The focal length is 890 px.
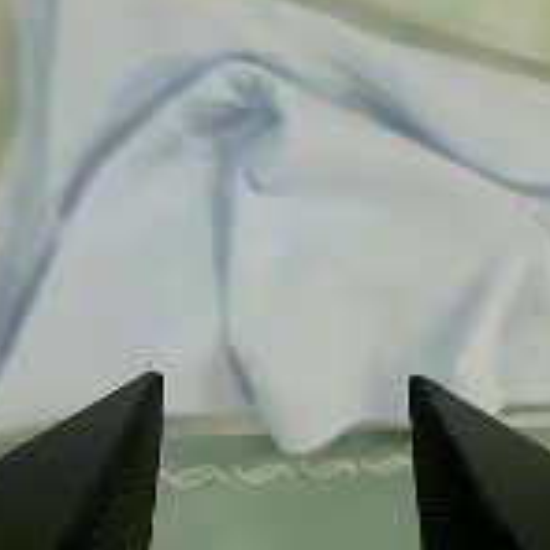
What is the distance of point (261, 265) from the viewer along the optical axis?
37.9 cm

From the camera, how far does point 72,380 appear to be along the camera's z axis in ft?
1.164

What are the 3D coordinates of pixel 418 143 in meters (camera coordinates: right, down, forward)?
(0.063, -0.059, 0.395)

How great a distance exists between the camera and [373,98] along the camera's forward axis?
378 millimetres

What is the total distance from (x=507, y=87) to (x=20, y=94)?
0.714ft

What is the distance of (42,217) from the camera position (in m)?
0.332

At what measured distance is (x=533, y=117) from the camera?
1.375 feet

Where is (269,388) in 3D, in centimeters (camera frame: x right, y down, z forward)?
(-0.2, 5.0, 39.7)

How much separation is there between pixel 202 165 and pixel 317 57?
65 mm

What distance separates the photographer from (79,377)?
0.356 metres

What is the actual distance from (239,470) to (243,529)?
3.0 cm

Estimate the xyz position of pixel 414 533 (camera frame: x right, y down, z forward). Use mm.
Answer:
(71, 132, 454)

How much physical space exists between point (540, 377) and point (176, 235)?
22.0cm

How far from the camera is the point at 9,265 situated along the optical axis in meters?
0.331

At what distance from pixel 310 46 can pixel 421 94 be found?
59mm

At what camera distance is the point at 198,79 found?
13.58 inches

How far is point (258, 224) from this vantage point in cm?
37.3

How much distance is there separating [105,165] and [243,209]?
0.198 feet
